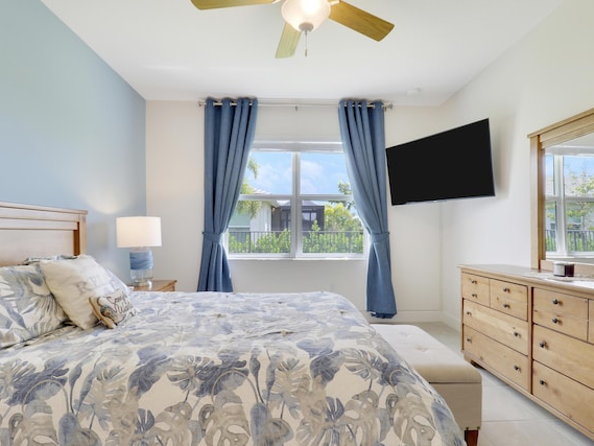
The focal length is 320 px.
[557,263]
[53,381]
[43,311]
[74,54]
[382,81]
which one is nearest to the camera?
[53,381]

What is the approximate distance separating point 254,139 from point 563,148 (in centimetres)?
288

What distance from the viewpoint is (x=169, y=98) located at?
3682mm

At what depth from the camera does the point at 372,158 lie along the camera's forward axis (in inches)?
146

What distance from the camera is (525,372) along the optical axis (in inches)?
79.6

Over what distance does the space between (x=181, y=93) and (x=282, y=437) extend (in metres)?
3.53

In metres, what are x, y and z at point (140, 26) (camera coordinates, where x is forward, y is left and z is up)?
(2.36, 1.17, 1.47)

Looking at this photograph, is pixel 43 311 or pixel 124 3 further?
pixel 124 3

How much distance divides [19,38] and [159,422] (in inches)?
92.8

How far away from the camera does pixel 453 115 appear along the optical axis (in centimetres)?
363

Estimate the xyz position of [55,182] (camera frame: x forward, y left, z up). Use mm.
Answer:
(2222, 1699, 287)

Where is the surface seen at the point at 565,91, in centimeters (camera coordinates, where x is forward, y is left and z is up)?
(220, -187, 92)

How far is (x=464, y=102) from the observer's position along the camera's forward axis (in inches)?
134

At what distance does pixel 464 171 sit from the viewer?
2.95 m

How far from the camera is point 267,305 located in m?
1.95

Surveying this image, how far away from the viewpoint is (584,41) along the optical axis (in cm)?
205

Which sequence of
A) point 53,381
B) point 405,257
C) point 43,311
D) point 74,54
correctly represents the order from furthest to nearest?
point 405,257
point 74,54
point 43,311
point 53,381

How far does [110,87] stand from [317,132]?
218cm

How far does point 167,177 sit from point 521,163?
3.58m

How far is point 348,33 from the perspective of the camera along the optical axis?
247 centimetres

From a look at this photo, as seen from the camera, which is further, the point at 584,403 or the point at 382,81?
the point at 382,81

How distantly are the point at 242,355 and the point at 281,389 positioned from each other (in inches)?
7.2

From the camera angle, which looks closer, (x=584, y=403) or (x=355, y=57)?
(x=584, y=403)
